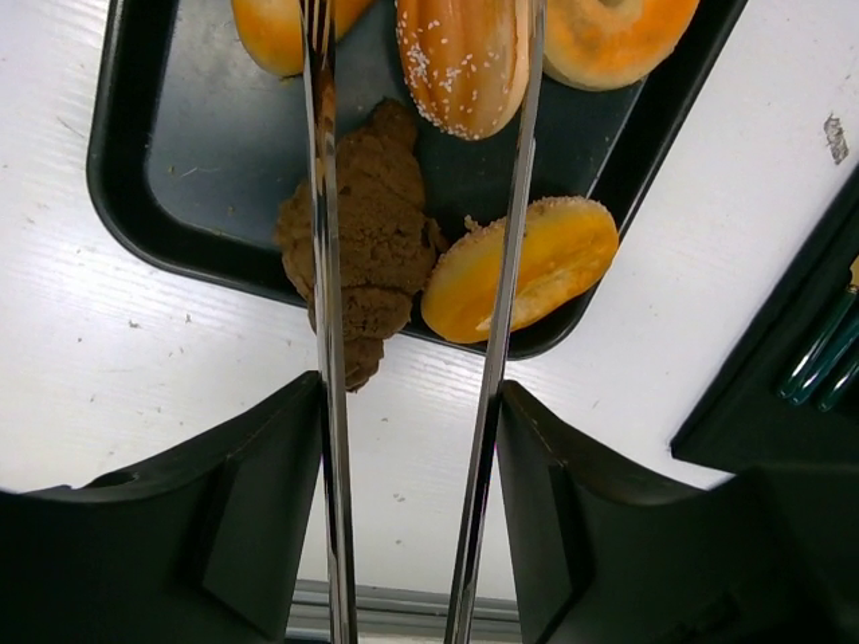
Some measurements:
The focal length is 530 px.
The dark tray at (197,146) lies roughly sixteen centimetres from the fingertips.
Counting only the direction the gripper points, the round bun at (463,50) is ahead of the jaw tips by eleven centimetres.
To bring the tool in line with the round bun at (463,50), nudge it right.
